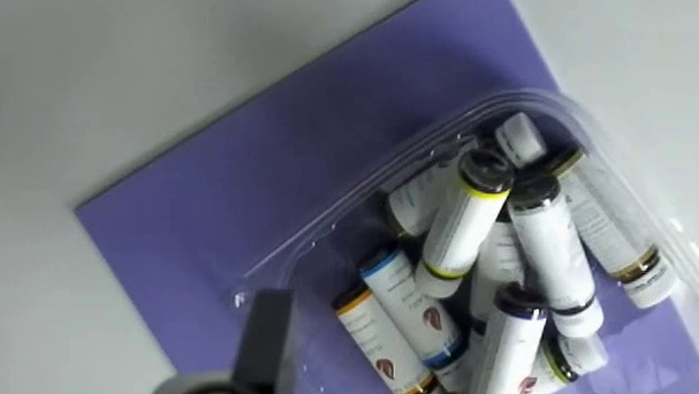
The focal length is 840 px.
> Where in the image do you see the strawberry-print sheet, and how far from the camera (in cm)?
Not in this picture.
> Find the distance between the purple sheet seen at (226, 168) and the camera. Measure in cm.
About 43.1cm.
